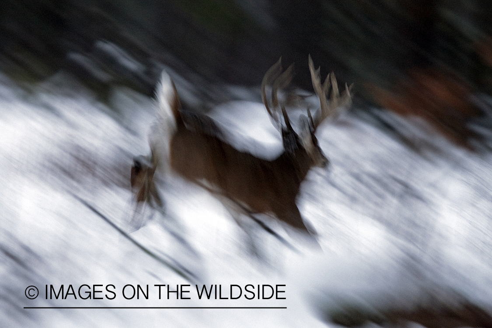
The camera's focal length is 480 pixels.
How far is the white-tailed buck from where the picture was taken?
9.1 ft

